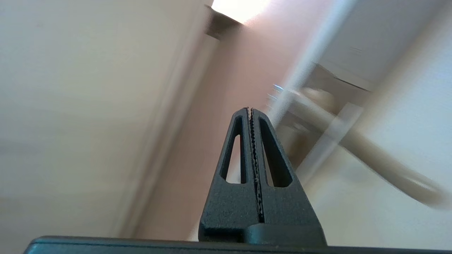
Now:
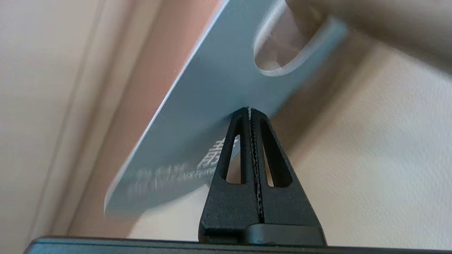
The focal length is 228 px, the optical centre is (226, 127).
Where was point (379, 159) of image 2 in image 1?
[354, 182]
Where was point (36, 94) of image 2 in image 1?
[127, 127]
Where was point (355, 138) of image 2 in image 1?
[341, 169]
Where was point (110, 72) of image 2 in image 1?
[174, 108]
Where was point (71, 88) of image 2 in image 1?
[148, 122]
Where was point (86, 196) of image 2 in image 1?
[150, 204]
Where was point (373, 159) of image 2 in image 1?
[351, 182]
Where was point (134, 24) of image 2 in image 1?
[192, 72]
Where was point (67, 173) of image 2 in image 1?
[139, 185]
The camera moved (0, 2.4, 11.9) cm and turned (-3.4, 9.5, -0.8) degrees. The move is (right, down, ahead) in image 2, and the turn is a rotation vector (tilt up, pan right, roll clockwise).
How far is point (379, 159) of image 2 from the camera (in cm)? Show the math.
In image 1: (354, 182)
Lens distortion: small
Corrected for the turn = (354, 182) rotated by (3.4, -9.5, 0.8) degrees = (306, 166)
Disparity in x = 306 − 379 = -73 px
Pixels from centre = 306 − 226 = 80 px
Depth = (focal length × move right − pixels from centre × move ahead) / disparity = (228 × 0 − 80 × 11.9) / (-73) = (0 − 952) / (-73) = -952 / (-73) = 13.0 cm
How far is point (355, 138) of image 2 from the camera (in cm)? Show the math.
In image 1: (341, 169)
Lens distortion: small
Corrected for the turn = (341, 169) rotated by (3.4, -9.5, 0.8) degrees = (296, 154)
Disparity in x = 296 − 355 = -59 px
Pixels from centre = 296 − 226 = 70 px
Depth = (focal length × move right − pixels from centre × move ahead) / disparity = (228 × 0 − 70 × 11.9) / (-59) = (0 − 833) / (-59) = -833 / (-59) = 14.1 cm
